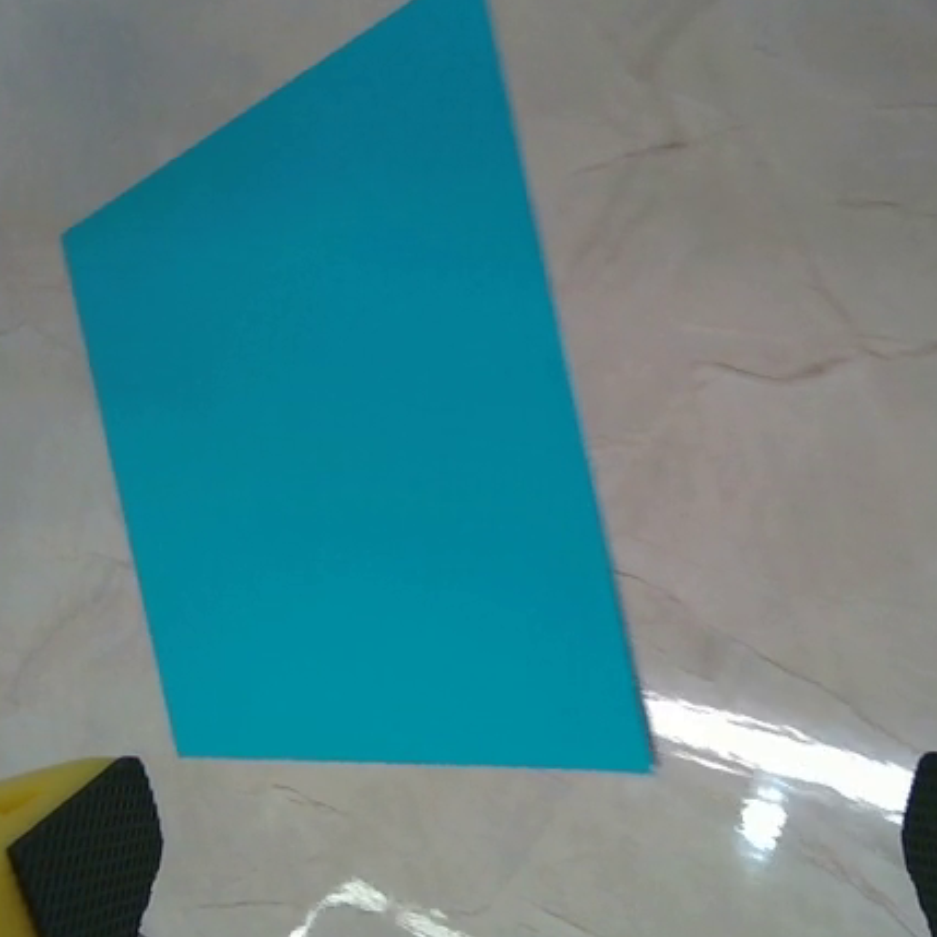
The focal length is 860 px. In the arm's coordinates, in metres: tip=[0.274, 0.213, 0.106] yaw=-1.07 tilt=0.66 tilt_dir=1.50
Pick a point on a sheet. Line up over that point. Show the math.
Sheet: pixel (354, 407)
Spot straight below the gripper: (792, 598)
Gap right in the picture: about -0.119 m
Gap up in the picture: about 0.038 m
Picture right, in the arm's axes = (cos(yaw), sin(yaw)) = (cos(-1.07), sin(-1.07)) = (0.480, -0.877)
Picture up, in the arm's axes = (-sin(yaw), cos(yaw)) = (0.877, 0.480)
Move = gap right * picture right + gap up * picture up = -0.119 * (0.480, -0.877) + 0.038 * (0.877, 0.480) = (-0.024, 0.123) m
Goal = tip + move = (0.274, 0.213) + (-0.024, 0.123) = (0.250, 0.336) m
Distance to move = sqrt((-0.024)^2 + 0.123^2) = 0.125 m
Lined up before the move (within 0.02 m)? 0.125 >= 0.02, so no
